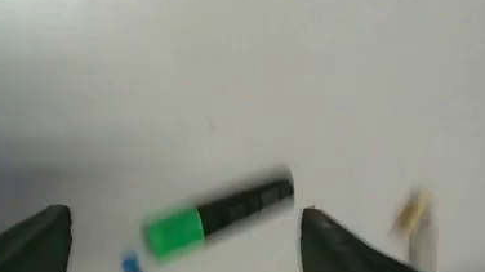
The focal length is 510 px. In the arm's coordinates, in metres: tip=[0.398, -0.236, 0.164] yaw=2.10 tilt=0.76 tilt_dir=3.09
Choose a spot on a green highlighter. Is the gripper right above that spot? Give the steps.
Green highlighter: at (218, 213)
Where the gripper would land: (68, 128)
Gap right in the picture ≈ 0.085 m
Gap up in the picture ≈ -0.059 m
Picture right, in the arm's axes = (cos(yaw), sin(yaw)) = (cos(2.10), sin(2.10)) = (-0.505, 0.863)
Picture up, in the arm's axes = (-sin(yaw), cos(yaw)) = (-0.863, -0.505)
Move = gap right * picture right + gap up * picture up = 0.085 * (-0.505, 0.863) + (-0.059) * (-0.863, -0.505) = (0.008, 0.103) m
New position = tip + move = (0.398, -0.236) + (0.008, 0.103) = (0.406, -0.133) m
Distance to move = sqrt(0.008^2 + 0.103^2) = 0.103 m
Lined up (within 0.02 m)? 0.103 >= 0.02, so no
